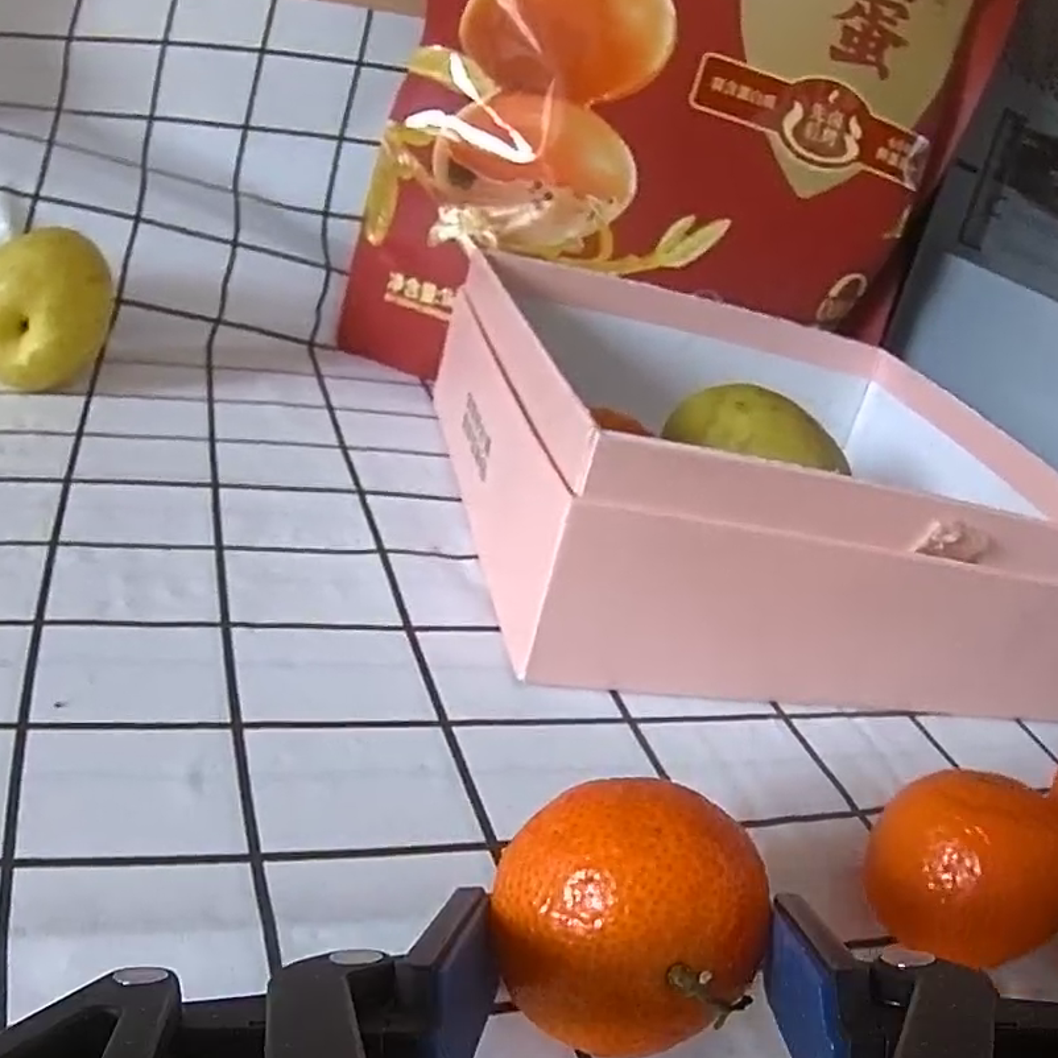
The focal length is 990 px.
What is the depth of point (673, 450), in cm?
21.7
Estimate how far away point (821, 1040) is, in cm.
10.6
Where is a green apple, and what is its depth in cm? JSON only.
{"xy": [37, 309], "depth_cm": 28.2}
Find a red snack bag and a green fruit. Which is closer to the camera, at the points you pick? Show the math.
Red snack bag: pixel (711, 41), depth ~ 34.4 cm
Green fruit: pixel (726, 416), depth ~ 31.0 cm
Comparison: 31.0 < 34.4
Closer: green fruit
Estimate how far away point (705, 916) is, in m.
0.127
